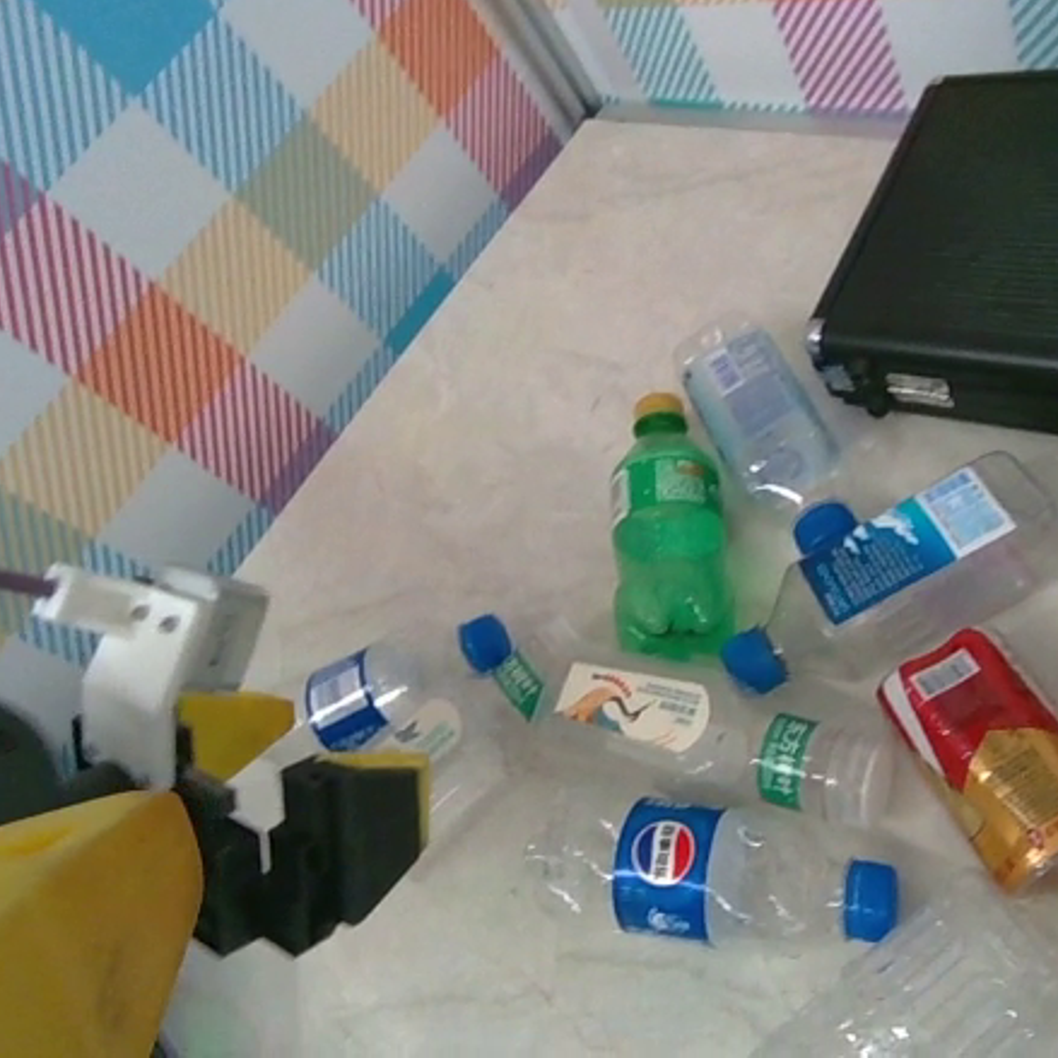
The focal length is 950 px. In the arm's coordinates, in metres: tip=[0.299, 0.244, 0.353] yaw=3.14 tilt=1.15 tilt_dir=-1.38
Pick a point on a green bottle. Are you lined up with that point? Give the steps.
Green bottle: pixel (666, 541)
Where the gripper would land if it went straight down: below the image
Offset right in the image ≈ -0.120 m
Offset up in the image ≈ 0.241 m
Image right, in the arm's axes = (cos(yaw), sin(yaw)) = (cos(3.14), sin(3.14)) = (-1.000, 0.002)
Image up, in the arm's axes = (-sin(yaw), cos(yaw)) = (-0.002, -1.000)
Move = offset right × image right + offset up × image up = -0.120 × (-1.000, 0.002) + 0.241 × (-0.002, -1.000) = (0.120, -0.241) m
Goal = tip + move = (0.299, 0.244) + (0.120, -0.241) = (0.419, 0.003) m
Length of the move = √(0.120² + (-0.241)²) = 0.269 m
Lined up (within 0.02 m)? 0.269 ≥ 0.02, so no
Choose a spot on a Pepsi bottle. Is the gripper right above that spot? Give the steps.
Pepsi bottle: pixel (721, 866)
Where the gripper would land if it went straight down: below the image
Offset right in the image ≈ -0.101 m
Offset up in the image ≈ 0.081 m
Image right, in the arm's axes = (cos(yaw), sin(yaw)) = (cos(3.14), sin(3.14)) = (-1.000, 0.002)
Image up, in the arm's axes = (-sin(yaw), cos(yaw)) = (-0.002, -1.000)
Move = offset right × image right + offset up × image up = -0.101 × (-1.000, 0.002) + 0.081 × (-0.002, -1.000) = (0.101, -0.081) m
Goal = tip + move = (0.299, 0.244) + (0.101, -0.081) = (0.400, 0.163) m
Length of the move = √(0.101² + (-0.081)²) = 0.129 m
Lined up (within 0.02 m)? 0.129 ≥ 0.02, so no
